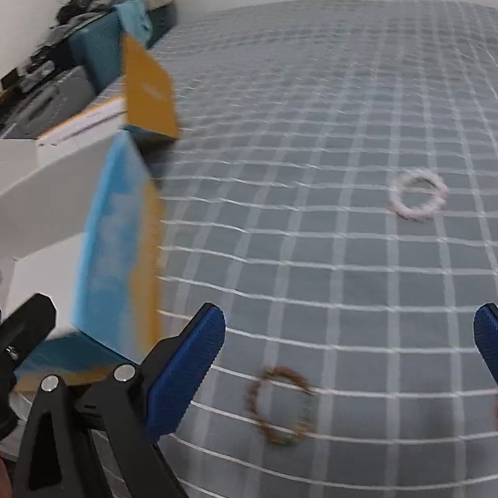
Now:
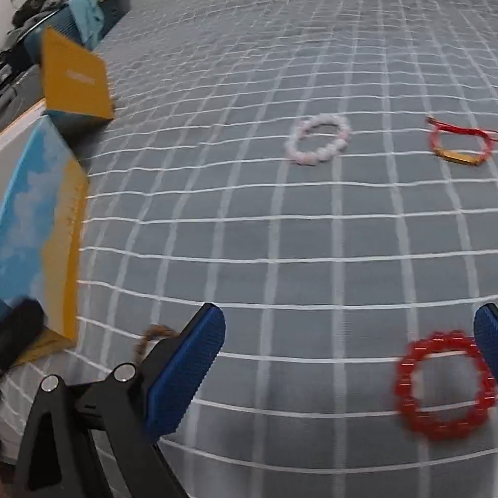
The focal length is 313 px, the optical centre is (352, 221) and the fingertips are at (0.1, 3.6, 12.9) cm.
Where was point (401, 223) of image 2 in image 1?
out of view
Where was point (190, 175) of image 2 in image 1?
[291, 216]
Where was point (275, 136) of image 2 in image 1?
[377, 187]
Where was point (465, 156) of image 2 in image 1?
out of view
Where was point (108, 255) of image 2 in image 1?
[205, 291]
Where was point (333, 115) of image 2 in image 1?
[427, 172]
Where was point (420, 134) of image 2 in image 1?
out of view
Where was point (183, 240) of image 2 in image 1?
[297, 284]
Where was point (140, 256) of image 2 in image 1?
[247, 296]
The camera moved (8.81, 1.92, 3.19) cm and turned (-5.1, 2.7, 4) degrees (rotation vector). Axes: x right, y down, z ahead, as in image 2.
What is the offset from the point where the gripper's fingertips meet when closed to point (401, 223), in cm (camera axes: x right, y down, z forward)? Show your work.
In image 1: out of view, so can't triangulate
Estimated depth ≈ 24.6 cm
Right of the camera = (x - centre x) · depth / focal length = (401 - 352) · 24.6 / 313 = 3.9 cm
Down from the camera = (y - centre y) · depth / focal length = (223 - 221) · 24.6 / 313 = 0.2 cm
Offset = (right, down, depth) - fingertips = (3.9, 0.2, 24.6) - (0.1, 3.6, 12.9) = (3.8, -3.4, 11.7) cm
Between the fingers? no
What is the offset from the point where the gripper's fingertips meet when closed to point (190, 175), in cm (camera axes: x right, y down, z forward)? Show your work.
In image 1: (291, 216)
Lens distortion: too large to triangulate
Estimated depth ≈ 29.3 cm
Right of the camera ≈ -17.0 cm
Down from the camera ≈ -4.8 cm
Offset = (right, down, depth) - fingertips = (-17.0, -4.8, 29.3) - (0.1, 3.6, 12.9) = (-17.1, -8.4, 16.4) cm
Between the fingers? no
